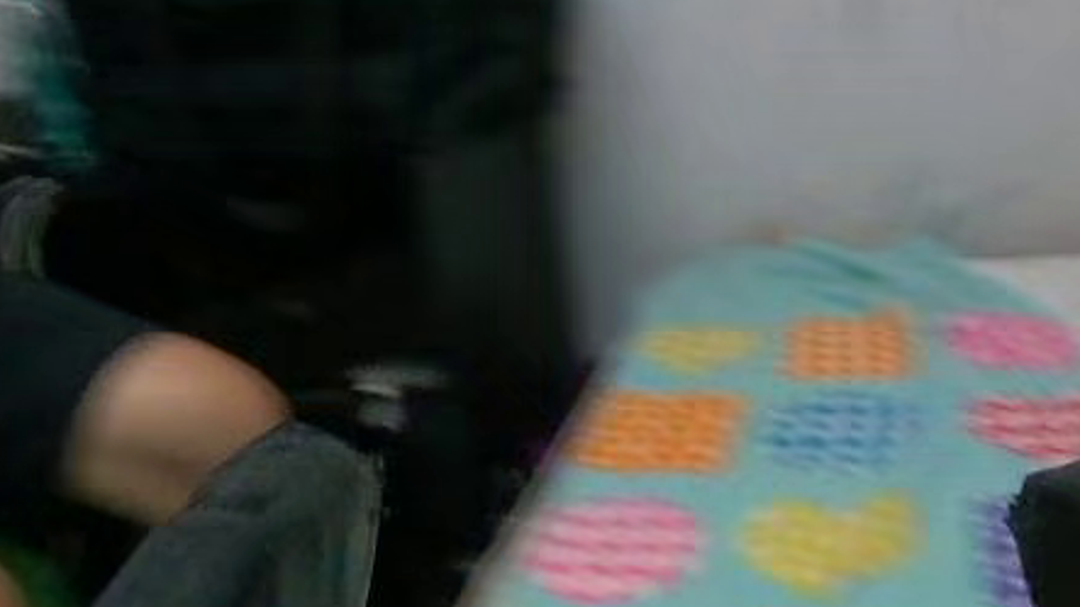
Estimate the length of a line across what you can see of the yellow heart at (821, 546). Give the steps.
Actual size ≈ 11.6 cm
Endpoints: (745, 552), (917, 540)
Size in the image = √((917 - 745)² + (552 - 540)²) = 172 px
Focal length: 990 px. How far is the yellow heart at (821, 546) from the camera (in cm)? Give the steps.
Distance = focal length × actual size / size in the image = 990 × 11.6 / 172 = 66.8 cm
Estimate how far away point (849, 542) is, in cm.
67.2
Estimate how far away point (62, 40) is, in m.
0.909
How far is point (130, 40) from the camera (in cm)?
89.1
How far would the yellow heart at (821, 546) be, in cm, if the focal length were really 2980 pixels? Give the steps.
Distance = focal length × actual size / size in the image = 2980 × 11.6 / 172 = 201.0 cm
